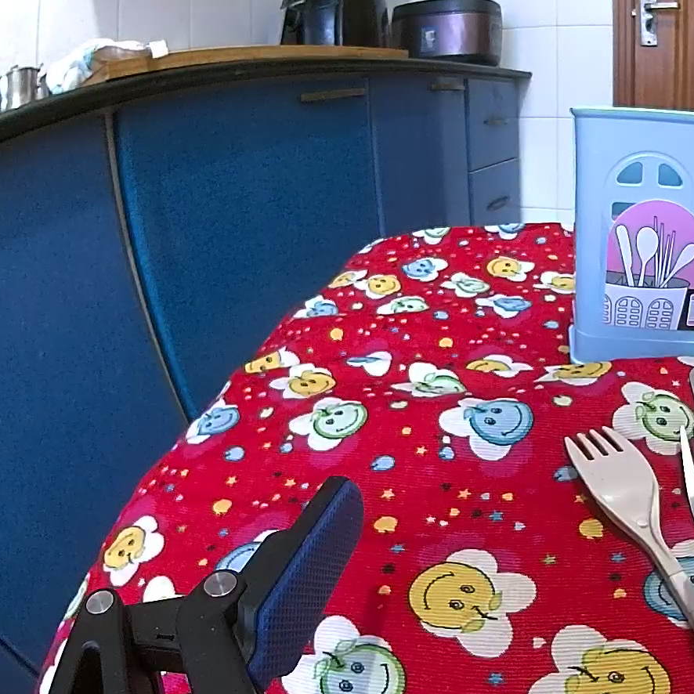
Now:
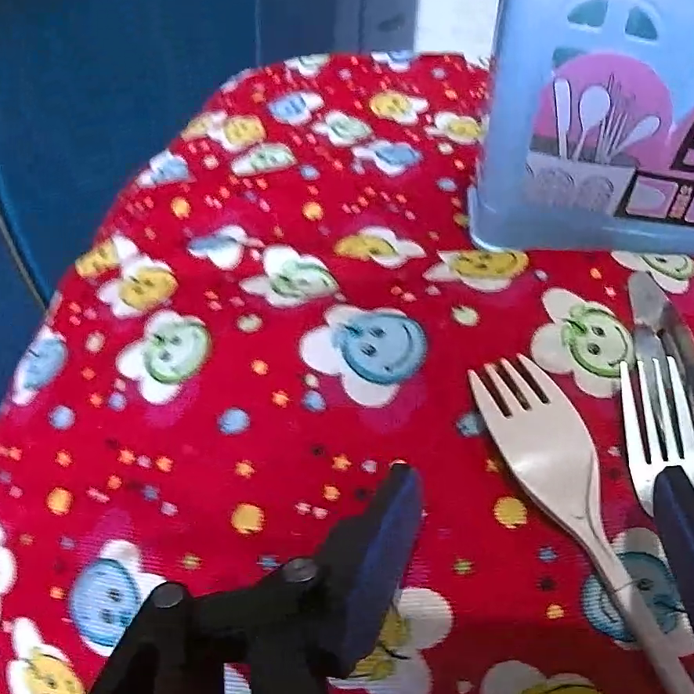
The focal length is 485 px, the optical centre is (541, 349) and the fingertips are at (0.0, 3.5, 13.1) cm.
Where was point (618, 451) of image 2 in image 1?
[680, 490]
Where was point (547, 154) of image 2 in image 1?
[618, 285]
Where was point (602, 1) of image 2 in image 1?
[638, 163]
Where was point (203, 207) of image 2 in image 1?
[354, 335]
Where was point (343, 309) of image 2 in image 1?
[471, 399]
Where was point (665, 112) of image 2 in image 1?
out of view
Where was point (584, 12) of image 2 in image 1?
[627, 174]
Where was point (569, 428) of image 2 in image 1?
[638, 468]
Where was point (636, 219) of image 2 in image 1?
out of view
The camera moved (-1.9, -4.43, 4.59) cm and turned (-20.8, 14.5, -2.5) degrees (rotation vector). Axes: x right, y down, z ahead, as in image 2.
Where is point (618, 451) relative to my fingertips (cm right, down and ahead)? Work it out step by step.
Match in image 1: (680, 490)
Lens distortion: small
Corrected for the turn = (680, 490) rotated by (20.8, -14.5, 2.5) degrees = (548, 310)
Shift in y = 310 - 451 = -141 px
Pixels from centre = 310 - 349 = -39 px
Depth = (focal length · move down - pixels from centre · move ahead) / shift = (485 · (-4.43) - (-39) · 4.59) / (-141) = (-2148.55 - (-179.01)) / (-141) = -1969.54 / (-141) = 14.0 cm
Right of the camera = (x - centre x) · depth / focal length = (618 - 541) · 14.0 / 485 = 2.2 cm
Down from the camera = (y - centre y) · depth / focal length = (451 - 349) · 14.0 / 485 = 2.9 cm
From the fingertips = (right, down, depth) - fingertips = (2.2, 2.9, 14.0) - (0.0, 3.5, 13.1) = (2.2, -0.6, 0.9) cm
Between the fingers? maybe
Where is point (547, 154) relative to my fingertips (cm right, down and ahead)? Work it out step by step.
Match in image 1: (618, 285)
Lens distortion: too large to triangulate
Depth ≈ 17.4 cm
Right of the camera ≈ 0.2 cm
Down from the camera ≈ -7.4 cm
From the fingertips = (right, down, depth) - fingertips = (0.2, -7.4, 17.4) - (0.0, 3.5, 13.1) = (0.2, -10.9, 4.3) cm
Between the fingers? no
